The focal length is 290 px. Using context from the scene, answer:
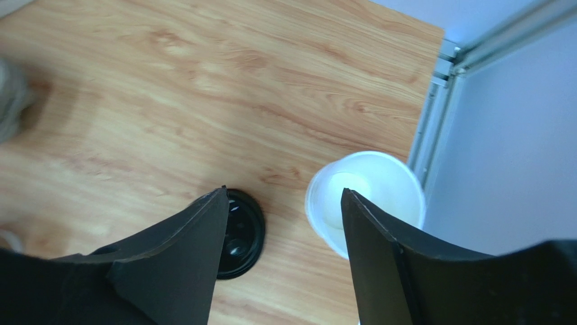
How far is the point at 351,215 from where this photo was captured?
0.416 feet

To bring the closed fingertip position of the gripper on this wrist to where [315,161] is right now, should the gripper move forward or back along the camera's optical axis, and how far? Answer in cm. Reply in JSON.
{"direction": "forward", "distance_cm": 23.9}

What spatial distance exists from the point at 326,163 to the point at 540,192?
221mm

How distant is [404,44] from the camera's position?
16.10 inches

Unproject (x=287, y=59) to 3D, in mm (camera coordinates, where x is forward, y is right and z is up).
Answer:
(394, 4, 138)

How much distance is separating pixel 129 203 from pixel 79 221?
65 mm

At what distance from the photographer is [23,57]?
1.198 ft

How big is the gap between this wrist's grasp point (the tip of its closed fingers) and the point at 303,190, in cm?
23.8

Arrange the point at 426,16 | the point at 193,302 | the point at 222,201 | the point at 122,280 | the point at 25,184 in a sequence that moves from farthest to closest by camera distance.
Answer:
the point at 426,16, the point at 25,184, the point at 222,201, the point at 193,302, the point at 122,280

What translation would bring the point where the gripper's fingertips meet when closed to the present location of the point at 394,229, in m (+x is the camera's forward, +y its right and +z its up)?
(-0.059, 0.035, -0.004)

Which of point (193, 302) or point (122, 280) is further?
point (193, 302)

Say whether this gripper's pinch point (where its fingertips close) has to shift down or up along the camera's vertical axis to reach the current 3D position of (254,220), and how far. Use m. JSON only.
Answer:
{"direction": "down", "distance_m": 0.044}

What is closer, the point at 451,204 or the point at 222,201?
the point at 222,201

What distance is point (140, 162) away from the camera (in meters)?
0.370

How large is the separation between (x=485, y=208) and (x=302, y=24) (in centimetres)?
32.6

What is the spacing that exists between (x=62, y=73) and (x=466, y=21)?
0.537m

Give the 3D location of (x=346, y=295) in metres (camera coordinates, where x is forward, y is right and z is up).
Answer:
(0.382, 0.081, -0.177)

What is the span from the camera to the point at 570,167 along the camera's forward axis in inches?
9.91

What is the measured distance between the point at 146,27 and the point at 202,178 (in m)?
0.213

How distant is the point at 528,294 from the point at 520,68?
424 millimetres

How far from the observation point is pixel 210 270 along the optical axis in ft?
0.388

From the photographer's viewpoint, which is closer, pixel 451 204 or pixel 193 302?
pixel 193 302

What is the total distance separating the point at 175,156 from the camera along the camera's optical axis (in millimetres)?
374

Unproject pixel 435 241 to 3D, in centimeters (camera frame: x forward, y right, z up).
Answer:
(8.1, 4.2, -2.2)

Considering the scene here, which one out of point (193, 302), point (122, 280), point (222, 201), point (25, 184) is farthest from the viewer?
point (25, 184)

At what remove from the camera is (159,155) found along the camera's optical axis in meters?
0.372

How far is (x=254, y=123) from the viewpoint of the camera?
385 mm
